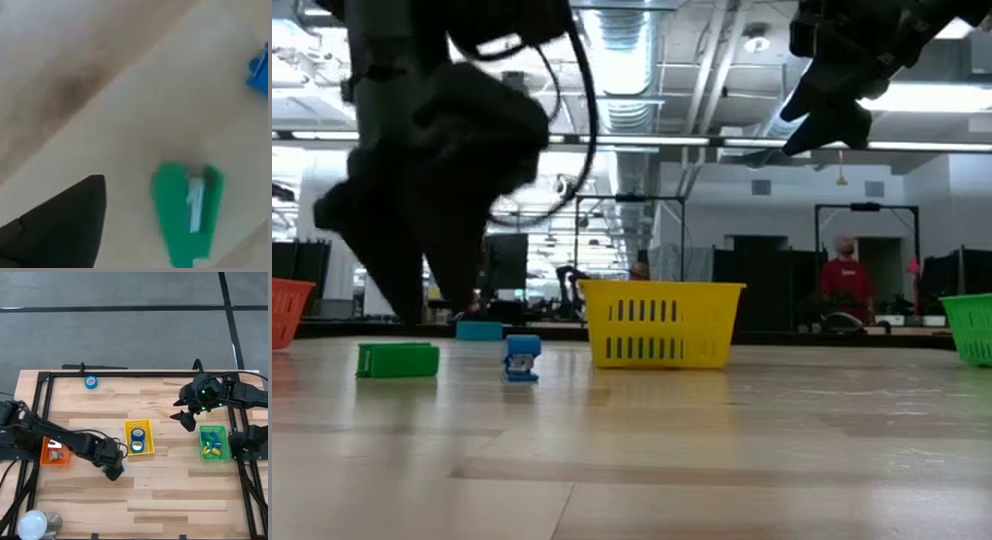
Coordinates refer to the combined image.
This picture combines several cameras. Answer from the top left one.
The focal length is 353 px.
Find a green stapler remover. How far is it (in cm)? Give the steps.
Position in the image: (187, 214)
Edge pixels: (156, 214), (214, 221)
Apparent span = √((214 − 156)² + (221 − 214)²) = 58 px
Physical span ≈ 2.2 cm
Distance from the camera = focal length × physical span ÷ apparent span = 353 × 2.2 ÷ 58 = 13.4 cm
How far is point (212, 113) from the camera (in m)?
0.138
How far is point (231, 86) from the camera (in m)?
0.137
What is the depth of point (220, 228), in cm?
14.9
